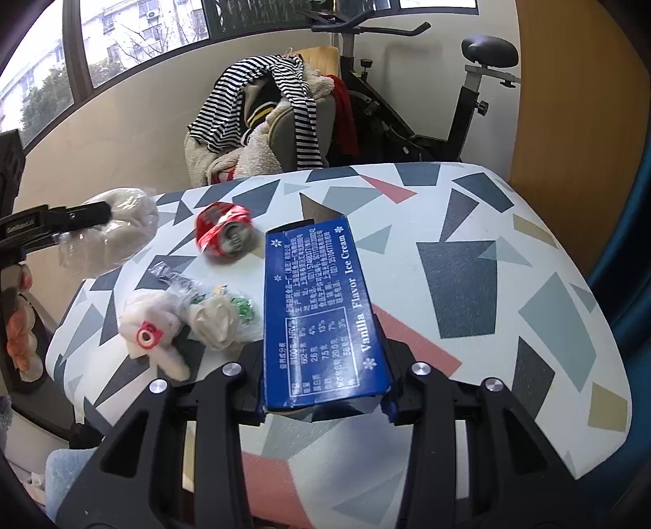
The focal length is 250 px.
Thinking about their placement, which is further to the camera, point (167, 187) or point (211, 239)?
point (167, 187)

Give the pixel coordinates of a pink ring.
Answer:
(151, 330)

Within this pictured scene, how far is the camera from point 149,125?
0.78m

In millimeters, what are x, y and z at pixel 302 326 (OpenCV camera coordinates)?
(-8, 23, 85)

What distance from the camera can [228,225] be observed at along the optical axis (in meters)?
0.33

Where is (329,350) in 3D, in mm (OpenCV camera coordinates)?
(1, 29, 77)

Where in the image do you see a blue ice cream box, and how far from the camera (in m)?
(317, 293), 0.093 m

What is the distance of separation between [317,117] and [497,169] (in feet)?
2.65

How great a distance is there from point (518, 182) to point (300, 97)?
24.78 inches

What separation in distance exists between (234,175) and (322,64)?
1.775 feet

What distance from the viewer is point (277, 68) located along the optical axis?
63.2cm

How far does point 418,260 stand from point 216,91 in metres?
0.96

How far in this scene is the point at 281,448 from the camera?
0.17m

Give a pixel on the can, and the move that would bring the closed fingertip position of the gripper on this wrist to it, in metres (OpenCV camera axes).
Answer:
(222, 234), offset (-0.143, -0.073, 0.193)

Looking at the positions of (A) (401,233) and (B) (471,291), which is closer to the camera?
(B) (471,291)

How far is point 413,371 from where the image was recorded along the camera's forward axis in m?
0.07

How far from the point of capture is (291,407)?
0.222ft

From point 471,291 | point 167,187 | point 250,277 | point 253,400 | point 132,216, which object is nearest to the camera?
point 253,400

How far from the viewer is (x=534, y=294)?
0.715 feet

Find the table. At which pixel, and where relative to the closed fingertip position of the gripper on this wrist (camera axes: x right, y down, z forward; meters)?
(488, 244), offset (0.218, -0.058, 0.157)

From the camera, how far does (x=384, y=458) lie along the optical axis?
0.15m
